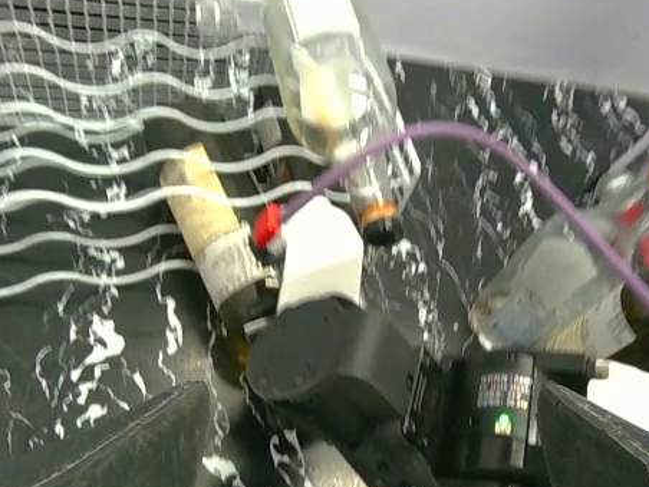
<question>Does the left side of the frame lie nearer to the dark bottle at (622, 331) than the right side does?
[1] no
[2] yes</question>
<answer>[1]</answer>
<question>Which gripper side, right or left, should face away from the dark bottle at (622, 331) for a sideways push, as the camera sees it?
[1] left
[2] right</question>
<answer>[1]</answer>
